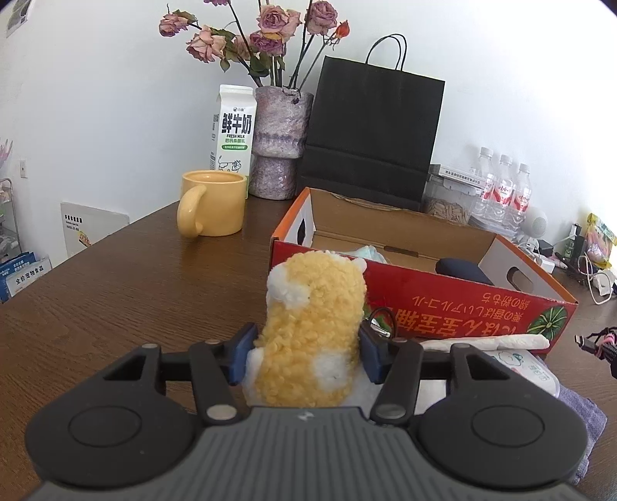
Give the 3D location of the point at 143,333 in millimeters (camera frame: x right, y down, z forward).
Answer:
(-128, 60, 194)

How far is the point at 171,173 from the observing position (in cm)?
72.6

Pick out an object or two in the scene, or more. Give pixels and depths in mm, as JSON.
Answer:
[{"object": "red cardboard box", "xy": [456, 304], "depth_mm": 215}, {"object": "yellow-and-white plush toy", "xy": [312, 328], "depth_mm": 125}, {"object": "brown table", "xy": [127, 277], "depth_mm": 257}]

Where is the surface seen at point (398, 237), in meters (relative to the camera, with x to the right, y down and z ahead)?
(0.144, -0.031, 0.433)

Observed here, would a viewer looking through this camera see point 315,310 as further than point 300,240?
No

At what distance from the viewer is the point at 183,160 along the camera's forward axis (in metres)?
0.707

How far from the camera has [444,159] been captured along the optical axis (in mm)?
612

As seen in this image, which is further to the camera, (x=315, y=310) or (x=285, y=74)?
(x=285, y=74)

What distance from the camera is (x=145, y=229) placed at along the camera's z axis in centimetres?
36.8

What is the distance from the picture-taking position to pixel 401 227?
425 mm

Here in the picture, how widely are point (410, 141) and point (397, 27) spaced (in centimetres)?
32.0

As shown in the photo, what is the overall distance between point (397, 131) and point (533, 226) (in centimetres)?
44.2

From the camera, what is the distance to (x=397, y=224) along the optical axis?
42.5 centimetres

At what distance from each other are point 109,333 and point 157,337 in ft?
0.140

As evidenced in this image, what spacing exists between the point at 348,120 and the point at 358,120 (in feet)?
0.071

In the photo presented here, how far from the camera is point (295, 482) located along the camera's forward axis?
0.127 feet

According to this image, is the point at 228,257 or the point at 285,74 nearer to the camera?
the point at 228,257

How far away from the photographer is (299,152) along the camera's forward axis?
567mm
